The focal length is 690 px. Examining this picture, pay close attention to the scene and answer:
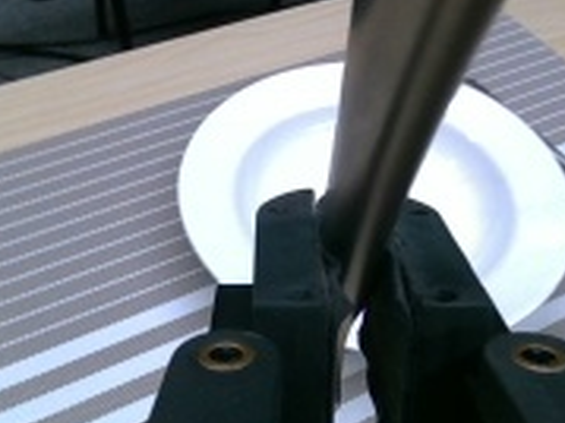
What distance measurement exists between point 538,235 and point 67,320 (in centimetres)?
24.5

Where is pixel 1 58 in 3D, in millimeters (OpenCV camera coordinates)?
(-618, -337, 1513)

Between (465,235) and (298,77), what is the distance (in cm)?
14.1

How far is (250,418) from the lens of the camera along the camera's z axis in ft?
0.20

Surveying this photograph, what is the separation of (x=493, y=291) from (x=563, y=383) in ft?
0.90

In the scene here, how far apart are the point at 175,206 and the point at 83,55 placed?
124.9 centimetres

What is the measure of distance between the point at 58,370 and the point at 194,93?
0.22 m

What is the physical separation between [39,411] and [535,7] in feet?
1.55

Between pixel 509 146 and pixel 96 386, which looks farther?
pixel 509 146

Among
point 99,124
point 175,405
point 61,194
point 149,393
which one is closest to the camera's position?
point 175,405

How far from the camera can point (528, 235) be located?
356mm

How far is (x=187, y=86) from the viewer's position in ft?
1.55

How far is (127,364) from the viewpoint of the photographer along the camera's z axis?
0.33m

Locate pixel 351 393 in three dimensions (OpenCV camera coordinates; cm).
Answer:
(3.3, 8.6, 32.4)

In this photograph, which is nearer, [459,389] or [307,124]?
[459,389]

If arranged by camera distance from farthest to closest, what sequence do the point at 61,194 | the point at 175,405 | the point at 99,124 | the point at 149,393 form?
1. the point at 99,124
2. the point at 61,194
3. the point at 149,393
4. the point at 175,405

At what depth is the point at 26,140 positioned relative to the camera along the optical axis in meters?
0.43

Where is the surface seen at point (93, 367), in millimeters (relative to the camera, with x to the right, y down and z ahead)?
(-91, 75, 329)

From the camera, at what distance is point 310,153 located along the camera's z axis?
1.361 feet

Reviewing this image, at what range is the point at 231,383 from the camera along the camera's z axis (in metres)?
0.07

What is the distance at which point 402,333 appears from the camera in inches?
3.22

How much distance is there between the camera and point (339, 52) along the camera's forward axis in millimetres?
507
